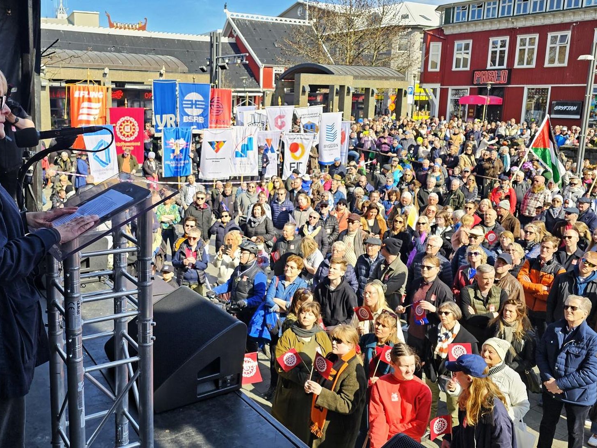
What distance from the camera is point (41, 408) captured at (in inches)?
136

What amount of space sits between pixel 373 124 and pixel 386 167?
10.9 m

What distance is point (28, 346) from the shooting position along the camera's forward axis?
224 cm

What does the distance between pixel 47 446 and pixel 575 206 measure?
10029 millimetres

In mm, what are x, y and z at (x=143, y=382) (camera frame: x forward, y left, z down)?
(2665, 724, 738)

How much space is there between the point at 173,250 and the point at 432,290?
550cm

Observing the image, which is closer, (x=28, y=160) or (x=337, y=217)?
(x=28, y=160)

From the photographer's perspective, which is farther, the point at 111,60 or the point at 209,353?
the point at 111,60

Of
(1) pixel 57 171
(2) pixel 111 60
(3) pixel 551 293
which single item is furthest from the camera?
(2) pixel 111 60

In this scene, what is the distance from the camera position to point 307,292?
219 inches

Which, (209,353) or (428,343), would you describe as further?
(428,343)

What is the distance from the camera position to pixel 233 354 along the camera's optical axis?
392cm

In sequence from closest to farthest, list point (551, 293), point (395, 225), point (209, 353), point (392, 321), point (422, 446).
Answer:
point (422, 446) < point (209, 353) < point (392, 321) < point (551, 293) < point (395, 225)

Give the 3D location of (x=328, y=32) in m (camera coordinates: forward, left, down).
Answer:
(44.28, -2.33, -14.93)

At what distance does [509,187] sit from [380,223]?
11.7 ft

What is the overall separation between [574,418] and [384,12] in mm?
41371

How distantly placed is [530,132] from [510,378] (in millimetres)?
24950

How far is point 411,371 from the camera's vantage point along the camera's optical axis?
4.39 m

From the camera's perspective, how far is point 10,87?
107 inches

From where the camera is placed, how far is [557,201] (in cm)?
985

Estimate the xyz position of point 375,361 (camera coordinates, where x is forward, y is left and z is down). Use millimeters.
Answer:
(5053, -682, 1221)

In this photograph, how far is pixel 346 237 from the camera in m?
8.58

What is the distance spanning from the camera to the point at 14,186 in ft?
16.0
